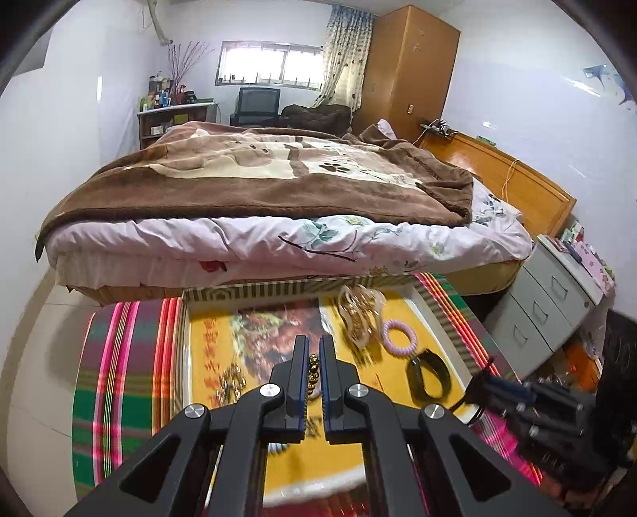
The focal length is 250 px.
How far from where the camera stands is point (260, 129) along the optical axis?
4.849 ft

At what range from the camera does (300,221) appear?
1.907ft

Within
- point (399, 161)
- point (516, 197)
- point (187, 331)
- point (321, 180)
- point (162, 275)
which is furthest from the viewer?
point (399, 161)

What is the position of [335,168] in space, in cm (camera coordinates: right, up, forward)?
(8.5, 48.9, 100.3)

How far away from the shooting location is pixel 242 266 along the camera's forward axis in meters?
0.547

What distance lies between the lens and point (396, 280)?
349 mm

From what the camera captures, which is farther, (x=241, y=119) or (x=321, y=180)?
(x=241, y=119)

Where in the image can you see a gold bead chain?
[314,370]

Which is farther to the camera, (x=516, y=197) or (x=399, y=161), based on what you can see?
(x=399, y=161)

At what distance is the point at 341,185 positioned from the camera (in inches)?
32.83

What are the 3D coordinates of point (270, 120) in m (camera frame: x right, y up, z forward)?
(-0.458, 1.599, 2.075)

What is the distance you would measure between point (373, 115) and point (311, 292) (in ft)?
7.362

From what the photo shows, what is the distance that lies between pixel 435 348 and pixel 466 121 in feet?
6.729

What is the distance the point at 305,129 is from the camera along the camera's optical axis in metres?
1.950

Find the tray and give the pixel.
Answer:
(254,289)

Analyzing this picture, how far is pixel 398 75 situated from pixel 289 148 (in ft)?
4.356

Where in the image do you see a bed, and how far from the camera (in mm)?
(259, 183), 710 mm

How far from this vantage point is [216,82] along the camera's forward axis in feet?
5.756

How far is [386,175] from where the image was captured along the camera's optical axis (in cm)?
112.7

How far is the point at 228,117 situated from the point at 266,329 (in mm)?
2610
